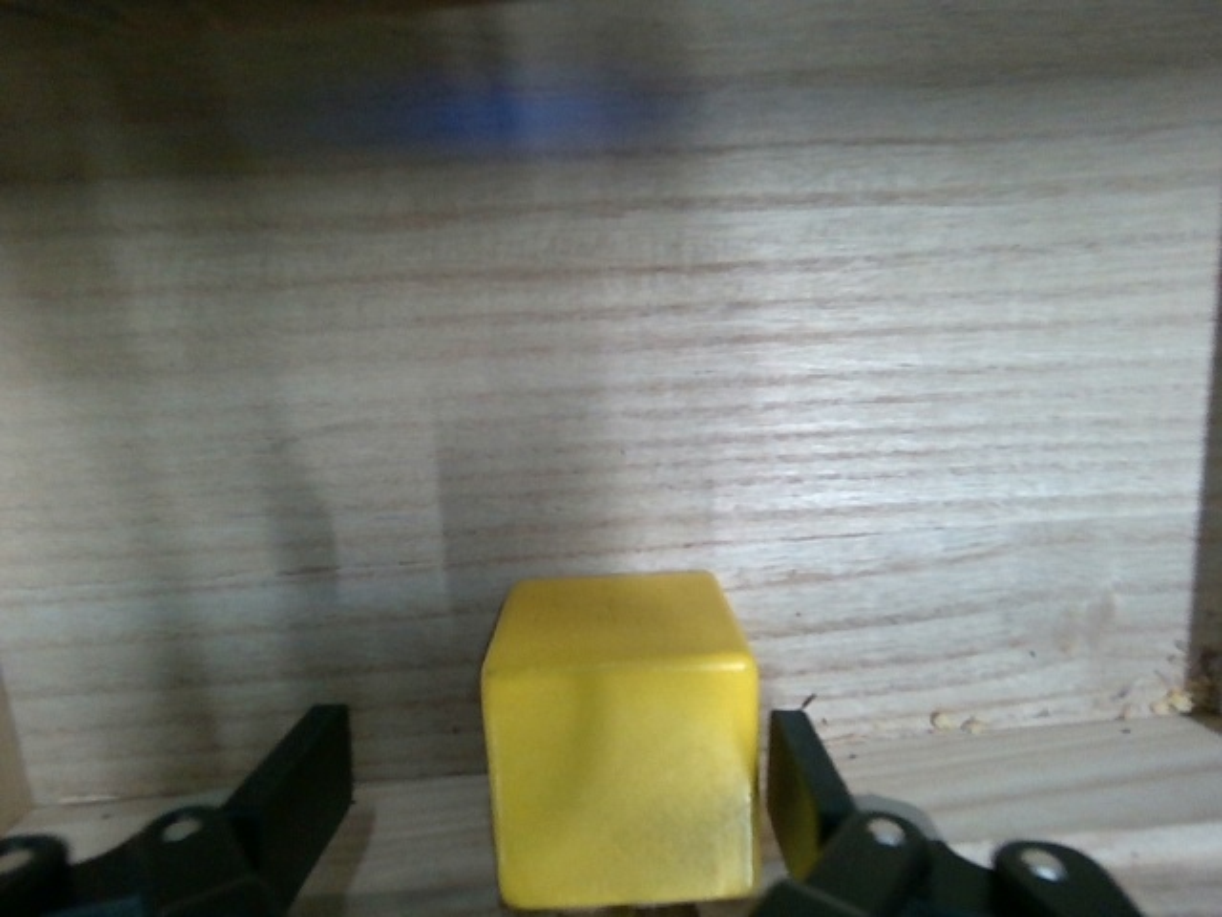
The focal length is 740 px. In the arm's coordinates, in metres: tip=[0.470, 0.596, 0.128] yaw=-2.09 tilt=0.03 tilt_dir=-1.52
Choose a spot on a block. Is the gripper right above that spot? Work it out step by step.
Block: at (621, 734)
Where the gripper would land: (567, 730)
Gap right in the picture ~ 0.011 m
Gap up in the picture ~ 0.012 m
Picture right, in the arm's axes = (cos(yaw), sin(yaw)) = (cos(-2.09), sin(-2.09)) = (-0.496, -0.868)
Picture up, in the arm's axes = (-sin(yaw), cos(yaw)) = (0.868, -0.496)
Move = gap right * picture right + gap up * picture up = 0.011 * (-0.496, -0.868) + 0.012 * (0.868, -0.496) = (0.005, -0.015) m
New position = tip + move = (0.470, 0.596) + (0.005, -0.015) = (0.475, 0.581) m
Distance to move = sqrt(0.005**2 + (-0.015)**2) = 0.016 m
Lined up (within 0.02 m)? 0.016 < 0.02, so yes
